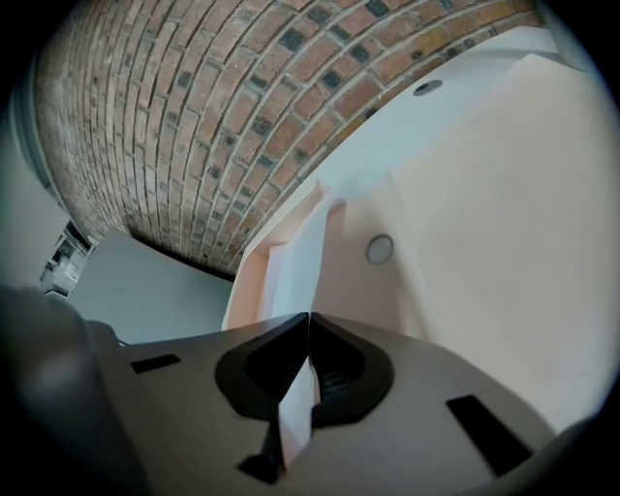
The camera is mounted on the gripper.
* **more distant of the spot at (273,333) / the spot at (199,220):** The spot at (199,220)
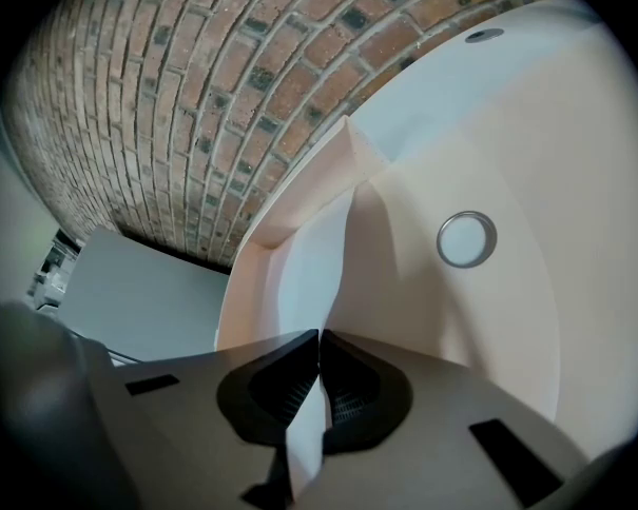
* **more distant of the folder at (312,266) / the round metal snap at (467,239):** The folder
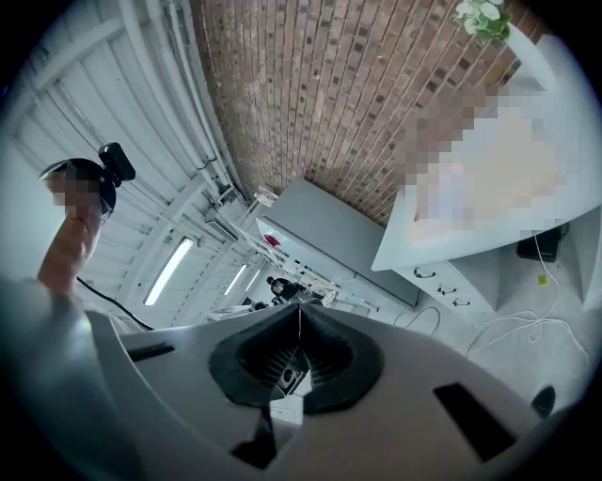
* **more distant of the spot at (217,294) / the spot at (224,158):** The spot at (217,294)
